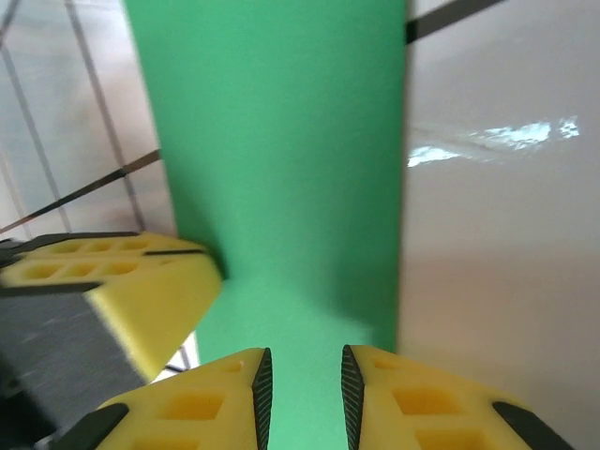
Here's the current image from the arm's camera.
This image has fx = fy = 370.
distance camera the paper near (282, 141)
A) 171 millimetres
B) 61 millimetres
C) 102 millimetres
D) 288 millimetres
C) 102 millimetres
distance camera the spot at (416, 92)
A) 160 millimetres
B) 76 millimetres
B) 76 millimetres
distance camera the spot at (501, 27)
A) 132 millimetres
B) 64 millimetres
B) 64 millimetres
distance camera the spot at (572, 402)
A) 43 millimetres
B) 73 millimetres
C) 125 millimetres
B) 73 millimetres
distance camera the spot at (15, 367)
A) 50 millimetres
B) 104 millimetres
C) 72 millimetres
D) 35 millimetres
B) 104 millimetres
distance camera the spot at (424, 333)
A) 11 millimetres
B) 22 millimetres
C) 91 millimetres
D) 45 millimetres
C) 91 millimetres
